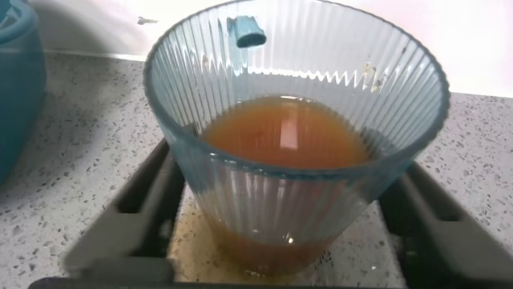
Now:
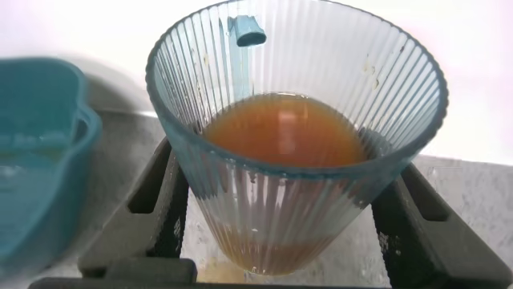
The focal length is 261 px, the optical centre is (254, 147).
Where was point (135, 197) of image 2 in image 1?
on the gripper
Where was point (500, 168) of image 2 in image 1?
out of view
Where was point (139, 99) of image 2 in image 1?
[114, 38]
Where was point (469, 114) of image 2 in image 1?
out of view
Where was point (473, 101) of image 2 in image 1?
out of view
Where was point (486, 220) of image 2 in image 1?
out of view
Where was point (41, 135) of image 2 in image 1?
out of view
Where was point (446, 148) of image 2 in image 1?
[485, 84]
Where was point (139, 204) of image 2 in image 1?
on the gripper
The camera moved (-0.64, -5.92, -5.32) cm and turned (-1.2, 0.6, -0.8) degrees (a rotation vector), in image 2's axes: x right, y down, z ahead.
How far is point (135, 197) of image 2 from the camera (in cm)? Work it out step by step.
In image 1: it moves with the camera, so can't triangulate
Estimated depth ≈ 8.3 cm
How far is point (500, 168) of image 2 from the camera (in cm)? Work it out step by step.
In image 1: out of view, so can't triangulate
Estimated depth ≈ 28.6 cm
